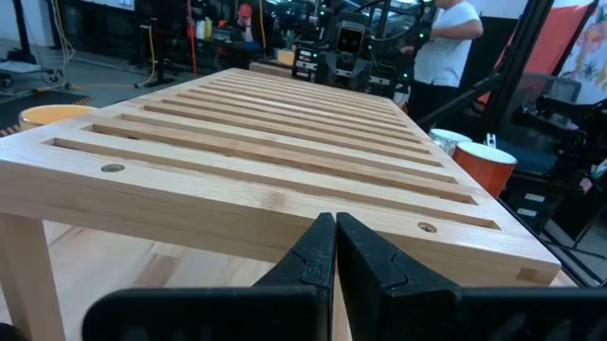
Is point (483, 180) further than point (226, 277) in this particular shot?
Yes

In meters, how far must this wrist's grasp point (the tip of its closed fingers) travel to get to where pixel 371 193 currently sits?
0.060

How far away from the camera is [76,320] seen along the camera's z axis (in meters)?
0.246

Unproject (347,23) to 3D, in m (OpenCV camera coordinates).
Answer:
(0.074, -0.269, 0.547)

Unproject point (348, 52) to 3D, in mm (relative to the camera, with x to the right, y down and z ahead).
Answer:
(77, -220, 558)

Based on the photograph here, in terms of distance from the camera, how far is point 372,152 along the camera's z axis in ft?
0.774

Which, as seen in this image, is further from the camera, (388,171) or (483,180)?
(483,180)

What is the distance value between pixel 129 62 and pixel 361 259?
252.75 inches

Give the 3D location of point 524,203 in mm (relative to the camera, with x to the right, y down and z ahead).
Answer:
(557, 77, 775)

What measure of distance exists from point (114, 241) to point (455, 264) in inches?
13.48

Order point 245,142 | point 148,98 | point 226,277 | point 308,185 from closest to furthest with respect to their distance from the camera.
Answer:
point 308,185 < point 245,142 < point 148,98 < point 226,277

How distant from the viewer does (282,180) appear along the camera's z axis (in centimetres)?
15.9

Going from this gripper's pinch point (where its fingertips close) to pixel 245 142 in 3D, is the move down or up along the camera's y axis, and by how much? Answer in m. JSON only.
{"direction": "up", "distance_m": 0.039}

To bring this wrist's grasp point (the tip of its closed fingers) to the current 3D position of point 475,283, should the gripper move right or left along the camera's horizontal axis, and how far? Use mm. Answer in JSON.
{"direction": "right", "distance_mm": 68}

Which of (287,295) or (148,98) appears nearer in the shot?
(287,295)

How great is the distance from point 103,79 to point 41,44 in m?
1.299

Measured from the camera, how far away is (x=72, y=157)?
14.1 cm

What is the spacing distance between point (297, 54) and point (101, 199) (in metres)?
0.494

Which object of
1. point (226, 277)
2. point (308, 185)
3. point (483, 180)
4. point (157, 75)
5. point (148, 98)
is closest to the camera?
point (308, 185)

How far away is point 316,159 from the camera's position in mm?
199

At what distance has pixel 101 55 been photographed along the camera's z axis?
5233 millimetres

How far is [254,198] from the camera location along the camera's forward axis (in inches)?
5.45

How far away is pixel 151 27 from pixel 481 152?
18.208ft

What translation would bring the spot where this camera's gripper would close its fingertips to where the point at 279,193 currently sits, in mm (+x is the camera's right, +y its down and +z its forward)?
(-23, -9, 37)

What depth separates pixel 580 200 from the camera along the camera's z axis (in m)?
0.774

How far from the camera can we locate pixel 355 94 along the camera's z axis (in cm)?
49.7

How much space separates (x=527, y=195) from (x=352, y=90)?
572mm
